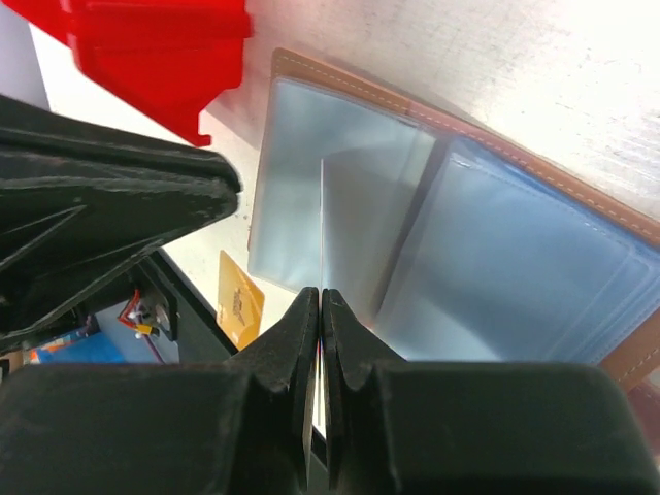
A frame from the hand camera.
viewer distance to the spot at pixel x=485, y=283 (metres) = 0.131
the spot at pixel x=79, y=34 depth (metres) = 0.140
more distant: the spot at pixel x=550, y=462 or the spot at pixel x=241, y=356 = spot at pixel x=241, y=356
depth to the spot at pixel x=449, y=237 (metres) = 0.132
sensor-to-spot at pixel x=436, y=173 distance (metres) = 0.132
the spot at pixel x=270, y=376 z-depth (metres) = 0.070
